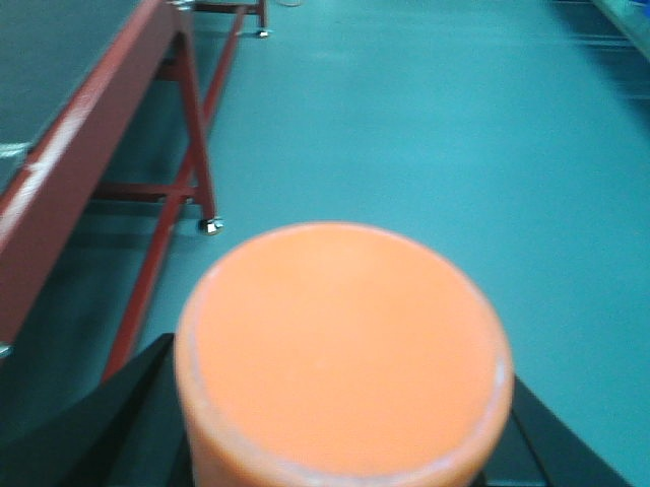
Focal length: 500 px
How far off is the orange cylinder located at (342,345) from whoever took this picture?
Options: 8.7 centimetres | 5.2 centimetres
-> 8.7 centimetres
Can you tell if the spot at (522,297) is closer to the camera than the spot at (18,234)?
Options: No | Yes
-> No
How far is the spot at (239,409) from me, looking through this camera?
Options: 7.7 centimetres | 76.4 centimetres | 16.5 centimetres | 35.5 centimetres
-> 7.7 centimetres
what is distance of the spot at (171,274) to the camera
Options: 102.1 centimetres | 143.1 centimetres
-> 143.1 centimetres
Give the depth of the spot at (379,365) relative to the camera.
Options: 12.2 centimetres | 8.4 centimetres
-> 8.4 centimetres
Is the spot at (557,344) farther from the camera than the spot at (472,184)?
Options: No | Yes
-> No
